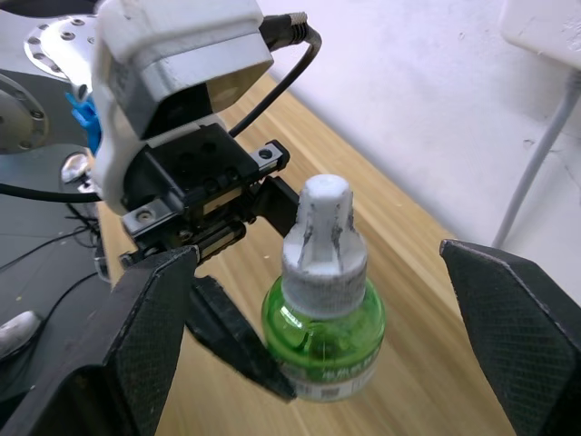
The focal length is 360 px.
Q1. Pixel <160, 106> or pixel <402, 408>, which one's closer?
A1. pixel <160, 106>

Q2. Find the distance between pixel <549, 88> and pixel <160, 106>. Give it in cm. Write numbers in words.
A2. twenty-two centimetres

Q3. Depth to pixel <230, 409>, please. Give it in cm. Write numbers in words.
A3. twenty-six centimetres

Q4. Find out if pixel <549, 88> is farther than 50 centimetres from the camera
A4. no

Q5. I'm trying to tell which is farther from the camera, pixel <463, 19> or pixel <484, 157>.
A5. pixel <484, 157>

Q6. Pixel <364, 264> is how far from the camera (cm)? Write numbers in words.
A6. eleven centimetres

